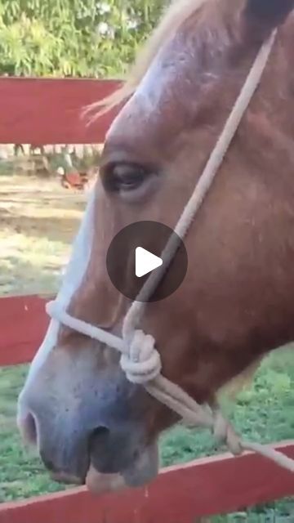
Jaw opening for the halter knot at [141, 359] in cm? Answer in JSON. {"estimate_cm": 5}
